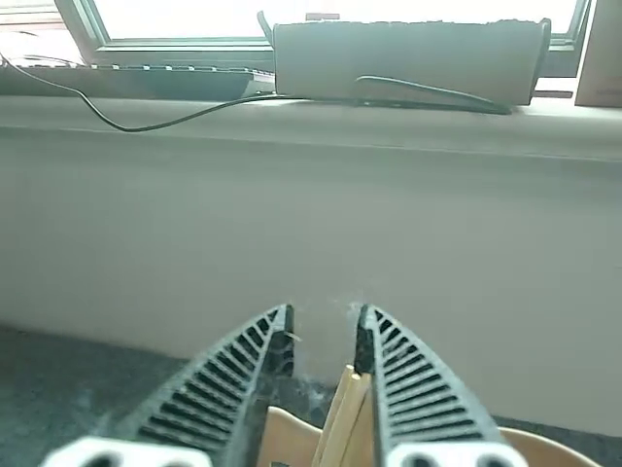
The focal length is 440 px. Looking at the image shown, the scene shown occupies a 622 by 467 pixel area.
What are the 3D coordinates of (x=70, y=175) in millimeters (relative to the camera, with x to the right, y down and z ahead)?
(-263, -61, 460)

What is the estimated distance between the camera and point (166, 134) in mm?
376

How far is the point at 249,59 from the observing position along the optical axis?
695 millimetres

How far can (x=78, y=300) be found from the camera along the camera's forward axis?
52.1 centimetres

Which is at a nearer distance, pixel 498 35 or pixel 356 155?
pixel 498 35

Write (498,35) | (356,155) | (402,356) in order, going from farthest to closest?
(356,155), (498,35), (402,356)

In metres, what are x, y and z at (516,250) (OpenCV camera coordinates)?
(0.153, 0.013, 0.347)

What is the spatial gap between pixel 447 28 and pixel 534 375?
28.9 centimetres

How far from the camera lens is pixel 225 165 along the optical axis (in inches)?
15.69

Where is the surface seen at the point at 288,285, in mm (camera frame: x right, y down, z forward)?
(-33, 50, 427)

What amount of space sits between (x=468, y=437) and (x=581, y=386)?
0.356 meters

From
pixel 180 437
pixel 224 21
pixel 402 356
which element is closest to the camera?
pixel 180 437

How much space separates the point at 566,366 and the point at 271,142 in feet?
1.002

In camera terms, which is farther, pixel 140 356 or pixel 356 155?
pixel 140 356

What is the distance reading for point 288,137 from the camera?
13.35 inches

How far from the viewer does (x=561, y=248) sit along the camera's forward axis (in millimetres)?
335

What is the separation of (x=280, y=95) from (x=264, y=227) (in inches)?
5.22

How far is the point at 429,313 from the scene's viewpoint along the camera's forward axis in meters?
0.389

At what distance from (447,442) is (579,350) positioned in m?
0.341

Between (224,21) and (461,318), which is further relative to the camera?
(224,21)

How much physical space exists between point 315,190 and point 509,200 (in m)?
0.156

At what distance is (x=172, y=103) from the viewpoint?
34.3cm

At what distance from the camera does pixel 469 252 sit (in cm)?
35.9
